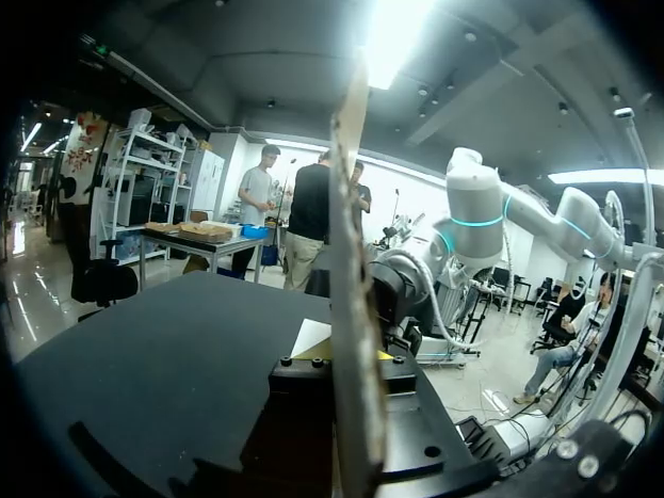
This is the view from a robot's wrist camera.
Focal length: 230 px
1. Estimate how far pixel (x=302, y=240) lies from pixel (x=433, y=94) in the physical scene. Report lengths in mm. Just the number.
2938
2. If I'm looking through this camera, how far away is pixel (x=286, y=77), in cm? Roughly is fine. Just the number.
282
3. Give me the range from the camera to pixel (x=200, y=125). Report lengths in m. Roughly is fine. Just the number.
3.38
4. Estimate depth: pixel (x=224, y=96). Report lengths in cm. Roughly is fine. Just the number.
317
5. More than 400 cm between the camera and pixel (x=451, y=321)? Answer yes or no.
no
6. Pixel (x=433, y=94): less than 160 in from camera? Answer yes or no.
yes
